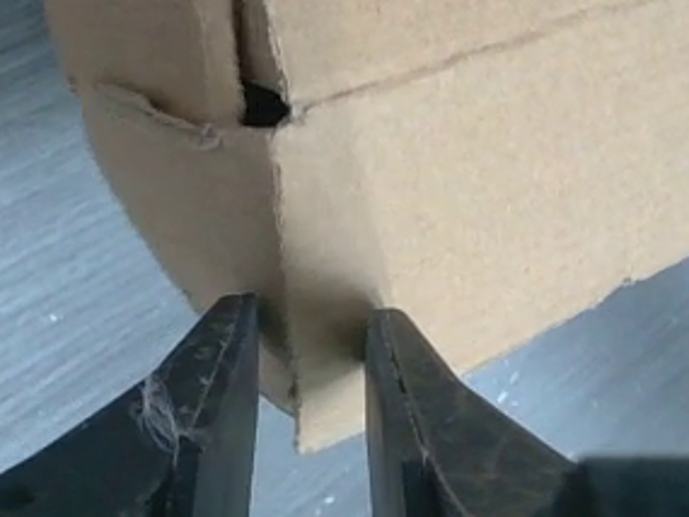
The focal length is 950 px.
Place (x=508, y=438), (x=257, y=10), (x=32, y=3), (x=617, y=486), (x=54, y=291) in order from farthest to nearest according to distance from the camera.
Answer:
(x=54, y=291)
(x=32, y=3)
(x=257, y=10)
(x=508, y=438)
(x=617, y=486)

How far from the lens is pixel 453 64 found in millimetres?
142

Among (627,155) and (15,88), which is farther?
(15,88)

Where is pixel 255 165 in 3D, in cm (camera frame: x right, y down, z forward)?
(-1.2, -1.3, 13.0)

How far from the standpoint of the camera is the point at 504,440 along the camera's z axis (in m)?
0.089

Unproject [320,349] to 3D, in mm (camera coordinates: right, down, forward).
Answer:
(-4, 13, 143)

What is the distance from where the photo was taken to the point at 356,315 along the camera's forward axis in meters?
0.146

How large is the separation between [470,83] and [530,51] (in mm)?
14

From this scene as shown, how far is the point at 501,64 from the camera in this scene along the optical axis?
148mm

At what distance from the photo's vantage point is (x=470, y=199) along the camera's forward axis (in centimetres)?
15.1

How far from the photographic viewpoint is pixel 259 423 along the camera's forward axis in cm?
27.8

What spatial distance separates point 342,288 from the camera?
142 mm

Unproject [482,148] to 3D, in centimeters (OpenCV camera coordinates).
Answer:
(2.2, -1.7, 15.0)

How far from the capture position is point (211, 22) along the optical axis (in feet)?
0.409

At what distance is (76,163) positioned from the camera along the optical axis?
0.693ft

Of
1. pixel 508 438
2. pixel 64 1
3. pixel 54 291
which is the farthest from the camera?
pixel 54 291

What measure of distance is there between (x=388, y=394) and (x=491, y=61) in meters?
0.063

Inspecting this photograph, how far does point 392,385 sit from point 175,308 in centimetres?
14.6

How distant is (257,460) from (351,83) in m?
0.175

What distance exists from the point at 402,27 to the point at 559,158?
42 mm

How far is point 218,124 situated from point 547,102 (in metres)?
0.057

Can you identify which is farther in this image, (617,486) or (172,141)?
(172,141)

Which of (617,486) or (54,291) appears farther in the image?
(54,291)
